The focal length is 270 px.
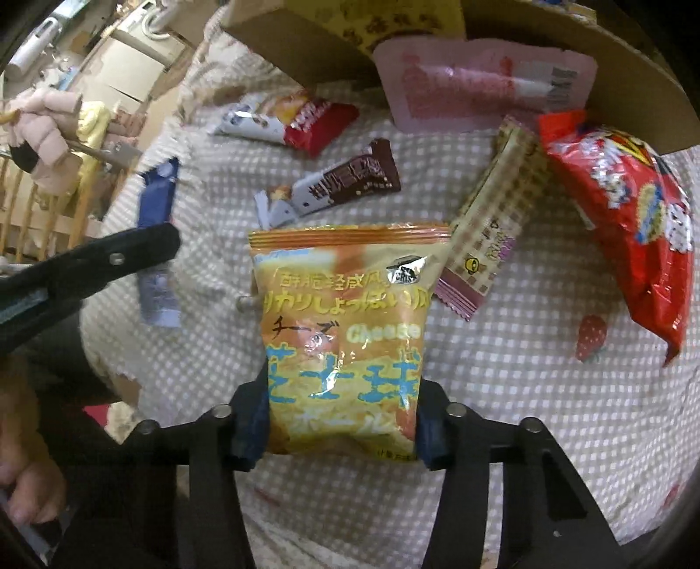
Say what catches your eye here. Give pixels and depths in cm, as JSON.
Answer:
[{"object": "orange cheese puff bag", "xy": [344, 332], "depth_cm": 8.6}]

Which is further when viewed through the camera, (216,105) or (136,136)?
(136,136)

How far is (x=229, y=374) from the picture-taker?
15.3cm

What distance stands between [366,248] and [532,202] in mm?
82

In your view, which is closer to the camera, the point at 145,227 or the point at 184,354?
the point at 145,227

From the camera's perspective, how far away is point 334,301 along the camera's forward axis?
89mm

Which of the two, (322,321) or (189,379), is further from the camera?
(189,379)

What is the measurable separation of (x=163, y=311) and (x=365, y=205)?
11.5 cm

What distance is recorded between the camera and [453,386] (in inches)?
4.45

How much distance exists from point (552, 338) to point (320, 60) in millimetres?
183

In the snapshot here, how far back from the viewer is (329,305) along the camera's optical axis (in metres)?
0.089

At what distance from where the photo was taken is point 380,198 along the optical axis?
127 mm

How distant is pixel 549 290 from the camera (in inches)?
3.82

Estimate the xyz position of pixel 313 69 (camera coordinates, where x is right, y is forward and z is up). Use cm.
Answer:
(-1.5, 11.7, 12.9)

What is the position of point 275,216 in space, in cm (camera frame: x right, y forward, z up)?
(-3.6, 14.5, 4.2)

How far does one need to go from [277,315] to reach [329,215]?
0.222 ft

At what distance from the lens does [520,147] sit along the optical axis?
0.088m

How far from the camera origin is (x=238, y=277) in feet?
0.518
